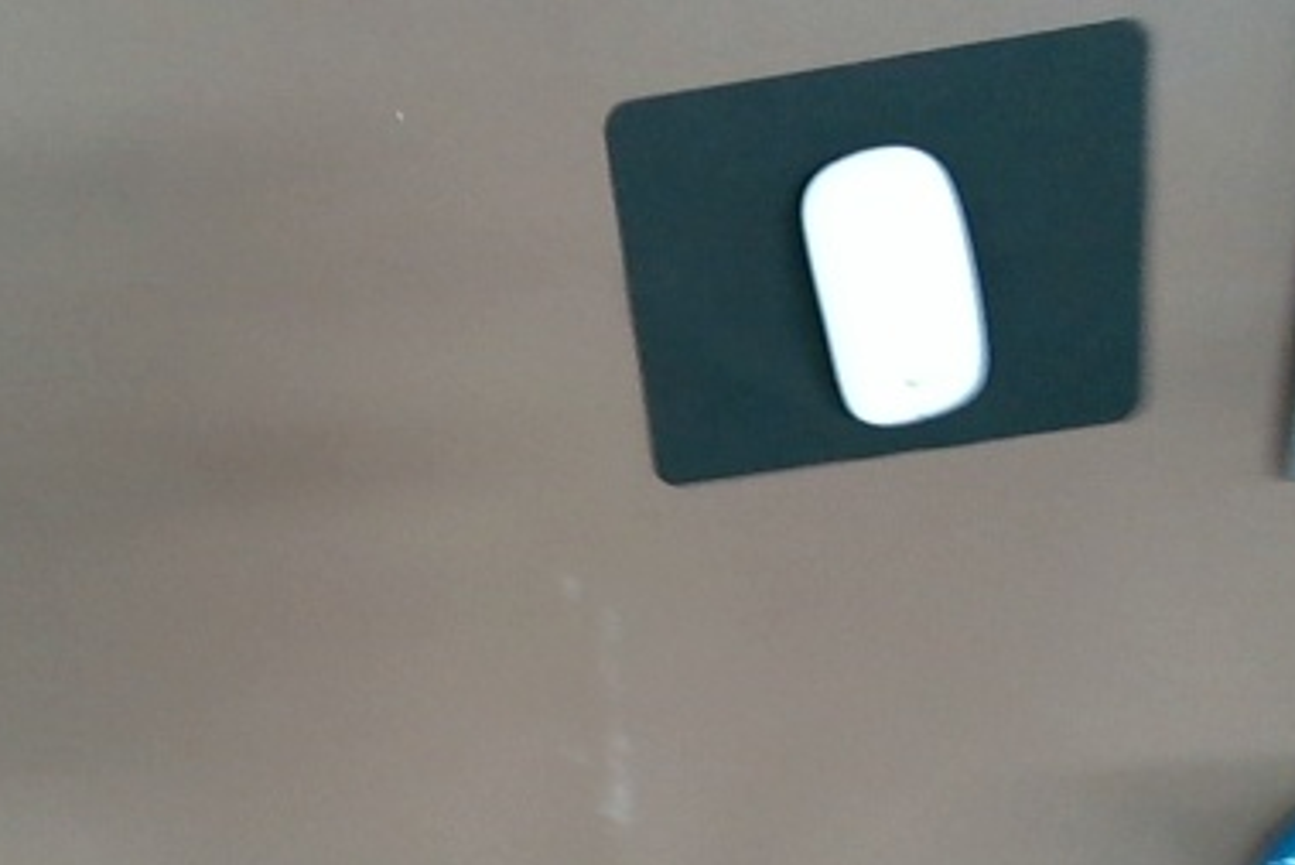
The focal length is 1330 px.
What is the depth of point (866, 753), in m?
0.624
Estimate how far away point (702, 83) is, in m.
0.500
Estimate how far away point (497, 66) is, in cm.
49.8
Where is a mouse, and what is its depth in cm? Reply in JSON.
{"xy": [893, 285], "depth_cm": 52.4}
